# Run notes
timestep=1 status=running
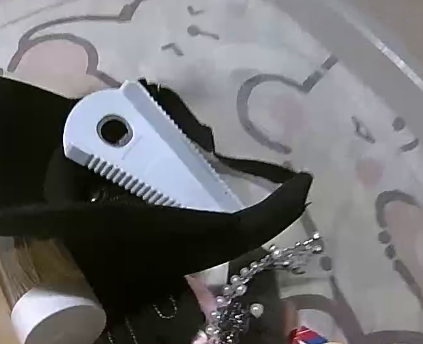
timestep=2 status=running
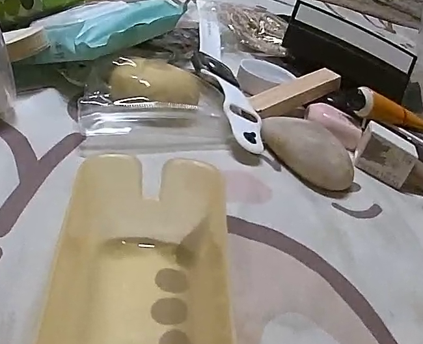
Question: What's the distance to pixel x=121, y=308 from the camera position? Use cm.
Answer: 13.2

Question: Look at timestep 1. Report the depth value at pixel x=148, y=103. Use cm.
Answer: 31.1

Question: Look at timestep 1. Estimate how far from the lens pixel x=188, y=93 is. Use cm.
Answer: 40.1

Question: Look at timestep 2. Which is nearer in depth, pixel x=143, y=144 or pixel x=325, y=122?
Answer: pixel x=143, y=144

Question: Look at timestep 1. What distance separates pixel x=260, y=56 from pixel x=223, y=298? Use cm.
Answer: 31.1

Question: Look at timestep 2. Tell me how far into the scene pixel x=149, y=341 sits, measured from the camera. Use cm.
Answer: 12.4

